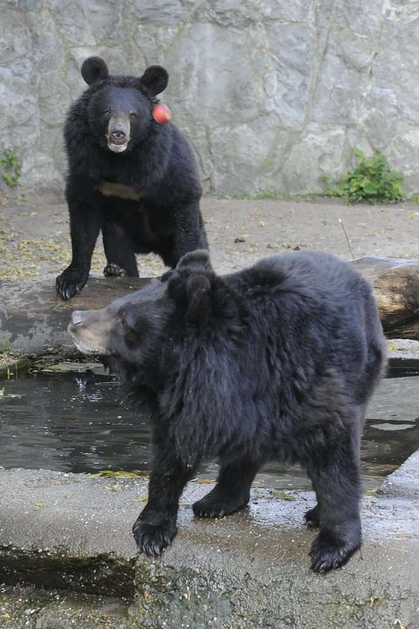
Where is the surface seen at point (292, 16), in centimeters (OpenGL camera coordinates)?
(97, 348, -2109)

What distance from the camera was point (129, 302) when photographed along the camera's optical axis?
559 centimetres

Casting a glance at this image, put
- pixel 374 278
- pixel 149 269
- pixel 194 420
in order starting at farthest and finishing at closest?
pixel 149 269 → pixel 374 278 → pixel 194 420

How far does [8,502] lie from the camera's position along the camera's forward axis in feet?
20.7

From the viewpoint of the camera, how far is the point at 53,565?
5.98m

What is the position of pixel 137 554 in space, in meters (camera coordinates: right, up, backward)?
(-0.23, -0.78, -5.84)

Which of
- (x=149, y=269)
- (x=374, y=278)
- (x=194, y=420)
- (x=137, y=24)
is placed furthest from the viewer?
(x=137, y=24)

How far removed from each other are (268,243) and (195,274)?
41.2 ft

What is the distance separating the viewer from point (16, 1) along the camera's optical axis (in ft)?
67.7

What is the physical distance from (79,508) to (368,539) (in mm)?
1087

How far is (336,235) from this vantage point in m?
18.7

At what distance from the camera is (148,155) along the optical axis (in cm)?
1087

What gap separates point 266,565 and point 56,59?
16.0m

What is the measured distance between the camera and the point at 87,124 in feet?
35.4

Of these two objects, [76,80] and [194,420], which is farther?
[76,80]

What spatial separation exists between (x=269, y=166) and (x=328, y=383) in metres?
16.5

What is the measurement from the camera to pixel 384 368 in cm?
629

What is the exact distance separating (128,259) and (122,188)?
898 mm

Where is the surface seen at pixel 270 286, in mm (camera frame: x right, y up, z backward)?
(189, 85, -5570)

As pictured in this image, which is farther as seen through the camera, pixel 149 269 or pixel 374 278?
pixel 149 269

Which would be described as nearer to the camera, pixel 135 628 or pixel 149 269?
pixel 135 628

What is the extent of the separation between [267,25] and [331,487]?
1610 centimetres

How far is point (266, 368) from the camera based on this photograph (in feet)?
17.9
